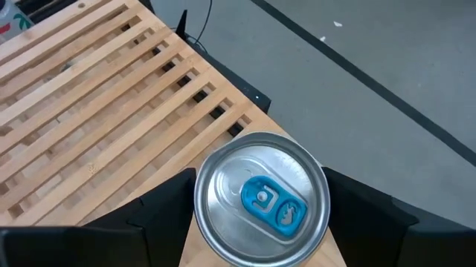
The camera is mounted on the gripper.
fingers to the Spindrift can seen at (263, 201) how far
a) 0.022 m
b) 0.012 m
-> a
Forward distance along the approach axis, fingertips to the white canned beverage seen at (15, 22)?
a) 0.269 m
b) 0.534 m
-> a
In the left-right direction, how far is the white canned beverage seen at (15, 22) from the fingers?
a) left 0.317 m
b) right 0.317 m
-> a
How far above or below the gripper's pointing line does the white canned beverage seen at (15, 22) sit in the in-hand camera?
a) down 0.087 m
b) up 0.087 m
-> b
